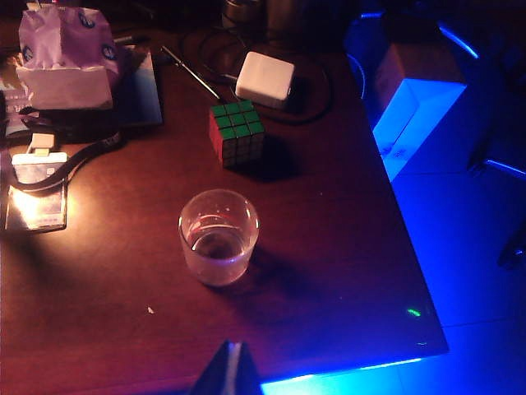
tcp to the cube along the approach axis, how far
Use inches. ~15.4in.
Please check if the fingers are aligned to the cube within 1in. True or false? False.
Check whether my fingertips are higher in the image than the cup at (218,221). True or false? False.
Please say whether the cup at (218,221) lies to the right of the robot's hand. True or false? False.
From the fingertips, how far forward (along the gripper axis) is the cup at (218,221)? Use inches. ~12.1in.
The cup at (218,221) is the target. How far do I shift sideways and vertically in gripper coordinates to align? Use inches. Left 2.2in, down 6.2in.
